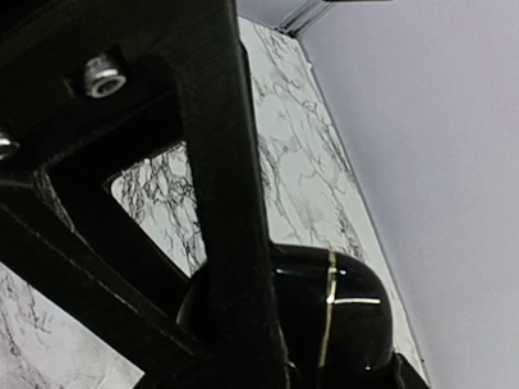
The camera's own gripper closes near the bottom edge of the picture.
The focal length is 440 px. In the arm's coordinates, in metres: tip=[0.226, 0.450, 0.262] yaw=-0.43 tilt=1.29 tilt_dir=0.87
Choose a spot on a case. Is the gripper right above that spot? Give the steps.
Case: pixel (343, 343)
Where the gripper would land: (279, 379)
Gap right in the picture ~ -0.005 m, ignoring height (the point only appears right of the landing spot because of the viewpoint)
Gap up in the picture ~ 0.002 m
Picture right, in the arm's axes = (cos(yaw), sin(yaw)) = (cos(-0.43), sin(-0.43)) = (0.909, -0.417)
Picture up, in the arm's axes = (-sin(yaw), cos(yaw)) = (0.417, 0.909)
Move = gap right * picture right + gap up * picture up = -0.005 * (0.909, -0.417) + 0.002 * (0.417, 0.909) = (-0.004, 0.004) m
Goal = tip + move = (0.226, 0.450) + (-0.004, 0.004) = (0.222, 0.454) m
Distance to move = sqrt((-0.004)**2 + 0.004**2) = 0.006 m
Lined up (within 0.02 m)? 0.006 < 0.02, so yes
